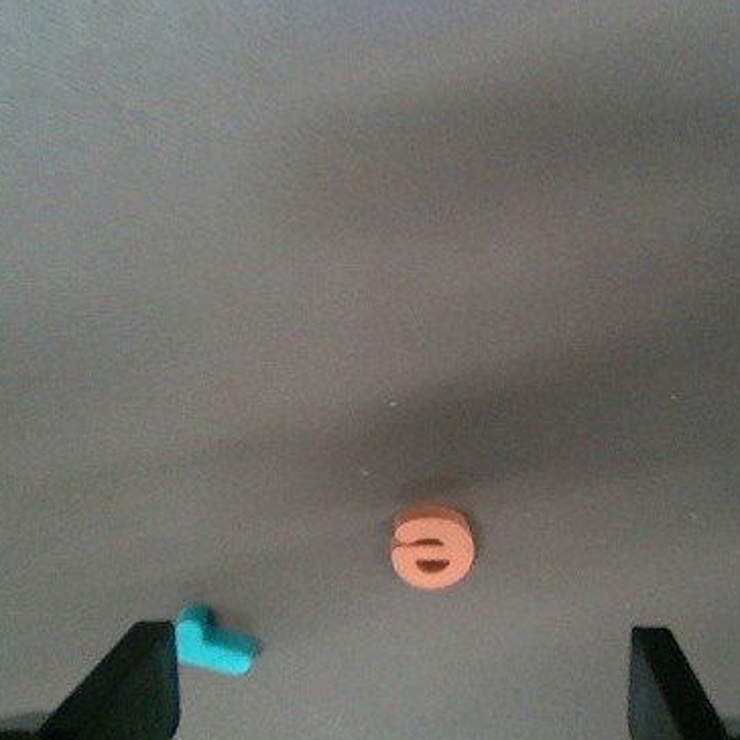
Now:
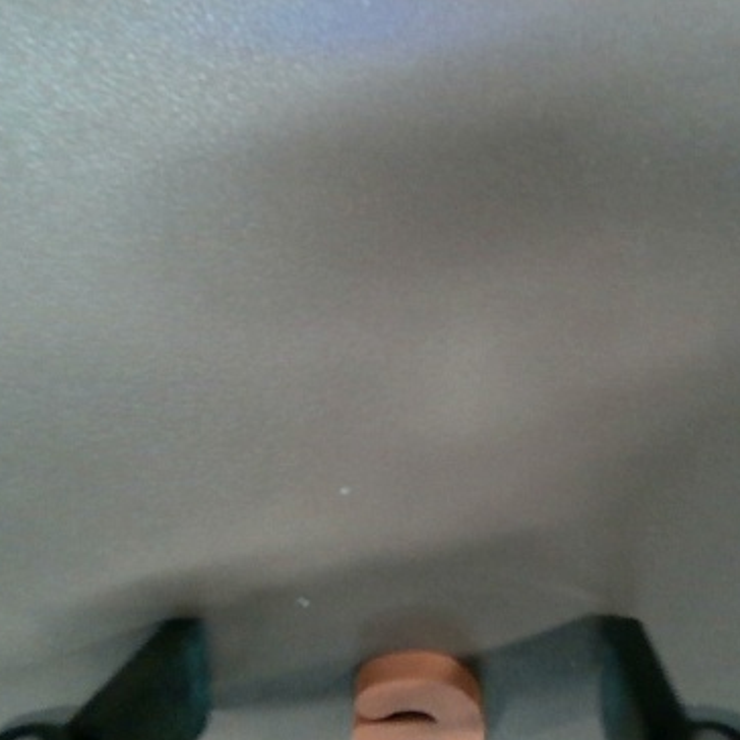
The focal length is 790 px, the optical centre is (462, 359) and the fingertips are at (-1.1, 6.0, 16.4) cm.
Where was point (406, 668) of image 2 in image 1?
[430, 513]
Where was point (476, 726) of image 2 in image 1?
[470, 550]
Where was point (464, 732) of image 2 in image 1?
[462, 553]
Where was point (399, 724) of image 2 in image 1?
[422, 547]
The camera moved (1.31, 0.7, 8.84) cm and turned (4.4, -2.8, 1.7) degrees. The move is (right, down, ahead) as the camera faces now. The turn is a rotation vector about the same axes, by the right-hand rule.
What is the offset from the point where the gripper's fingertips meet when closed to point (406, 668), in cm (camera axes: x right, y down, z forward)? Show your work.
Match in image 1: (430, 513)
Lens distortion: small
Without the rotation = (430, 513) rotated by (-4.4, 2.8, -1.7) degrees = (474, 577)
Disparity in y = 577 - 668 = -91 px
Pixels from centre = 577 - 359 = 218 px
Depth = (focal length * move down - pixels from centre * move ahead) / disparity = (790 * 0.7 - 218 * 8.84) / (-91) = (553 - 1927.12) / (-91) = -1374.12 / (-91) = 15.1 cm
Right of the camera = (x - centre x) * depth / focal length = (406 - 462) * 15.1 / 790 = -1.1 cm
Down from the camera = (y - centre y) * depth / focal length = (668 - 359) * 15.1 / 790 = 5.9 cm
From the fingertips = (right, down, depth) - fingertips = (-1.1, 5.9, 15.1) - (-1.1, 6.0, 16.4) = (0.0, -0.1, -1.3) cm
Would the fingertips close on that exact spot? yes
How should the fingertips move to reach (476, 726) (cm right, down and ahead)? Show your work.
Match in image 1: (470, 550)
Lens distortion: small
Without the rotation = (470, 550) rotated by (-4.4, 2.8, -1.7) degrees = (516, 615)
Disparity in y = 615 - 726 = -111 px
Pixels from centre = 615 - 359 = 256 px
Depth = (focal length * move down - pixels from centre * move ahead) / disparity = (790 * 0.7 - 256 * 8.84) / (-111) = (553 - 2263.04) / (-111) = -1710.04 / (-111) = 15.4 cm
Right of the camera = (x - centre x) * depth / focal length = (476 - 462) * 15.4 / 790 = 0.3 cm
Down from the camera = (y - centre y) * depth / focal length = (726 - 359) * 15.4 / 790 = 7.2 cm
From the fingertips = (right, down, depth) - fingertips = (0.3, 7.2, 15.4) - (-1.1, 6.0, 16.4) = (1.4, 1.2, -1.0) cm
Would the fingertips close on that exact spot? maybe
